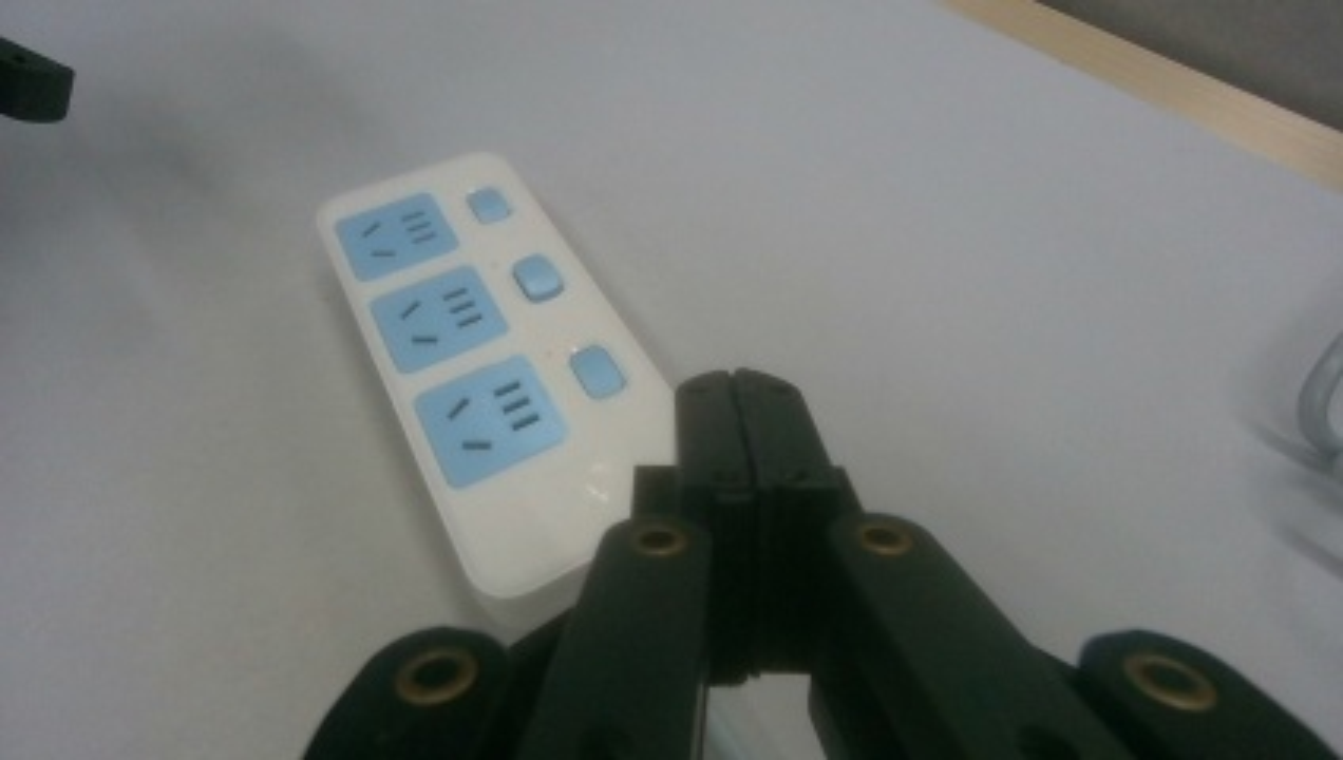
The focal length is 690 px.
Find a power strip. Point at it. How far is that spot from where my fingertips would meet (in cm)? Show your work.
Where the fingertips would meet: pixel (724, 419), depth ≈ 11.2 cm
Power strip: pixel (524, 384), depth ≈ 19.6 cm
Forward = object depth - fingertip depth = 19.6 - 11.2 = 8.4 cm
Right of the fingertips ≈ -5.0 cm
Down from the fingertips ≈ -0.5 cm
Straight-line distance = √(forward² + right² + down²) = √(8.4² + (-5.0)² + (-0.5)²) = 9.8 cm
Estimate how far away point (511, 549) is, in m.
0.17
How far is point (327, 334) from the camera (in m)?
0.24
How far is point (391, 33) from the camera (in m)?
0.36
